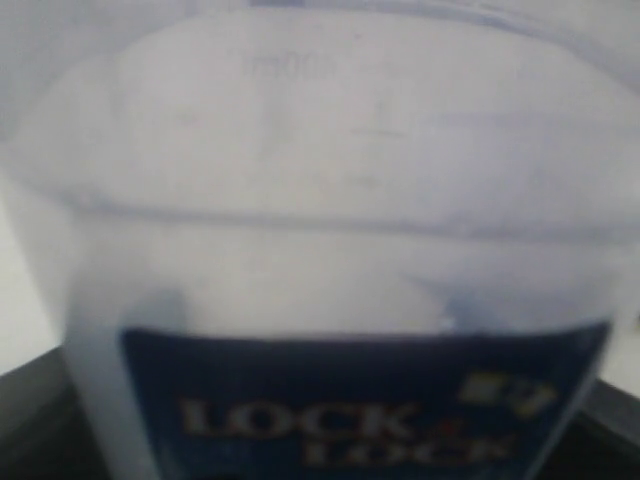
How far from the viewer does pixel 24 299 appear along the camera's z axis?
219 millimetres
